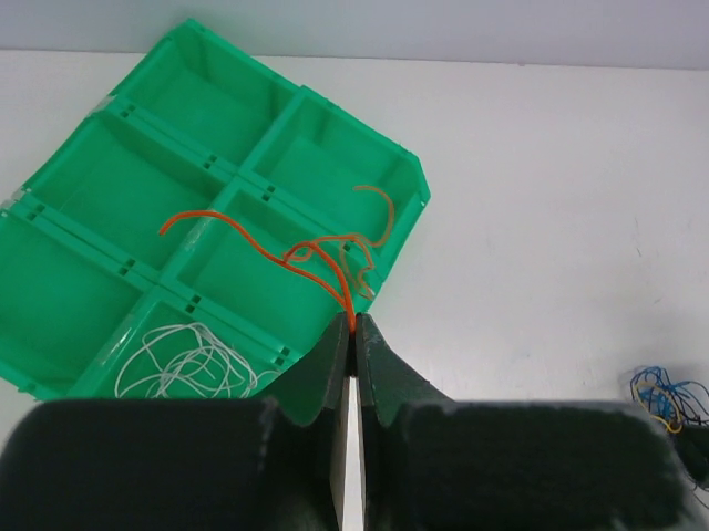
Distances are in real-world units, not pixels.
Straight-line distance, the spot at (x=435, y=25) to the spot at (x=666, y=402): 54 cm.
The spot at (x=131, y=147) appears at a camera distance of 45 cm.
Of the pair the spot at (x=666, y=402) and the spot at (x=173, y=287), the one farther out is the spot at (x=666, y=402).
